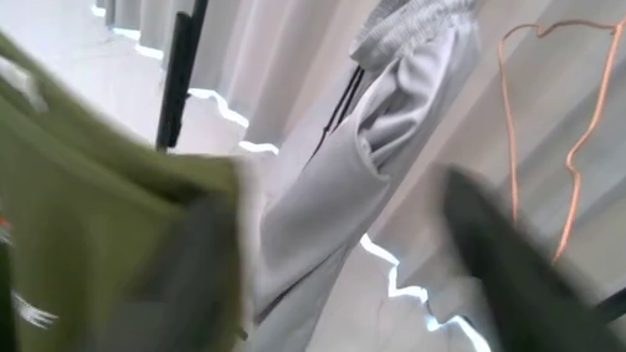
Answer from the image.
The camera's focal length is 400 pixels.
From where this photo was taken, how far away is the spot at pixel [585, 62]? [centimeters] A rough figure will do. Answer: 90
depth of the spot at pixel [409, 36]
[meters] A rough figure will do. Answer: 0.34
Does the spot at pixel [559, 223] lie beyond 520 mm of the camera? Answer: Yes.
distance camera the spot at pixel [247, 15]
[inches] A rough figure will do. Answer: 59
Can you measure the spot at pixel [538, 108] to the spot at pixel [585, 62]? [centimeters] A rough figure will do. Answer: 14
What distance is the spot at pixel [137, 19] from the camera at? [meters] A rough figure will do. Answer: 1.79
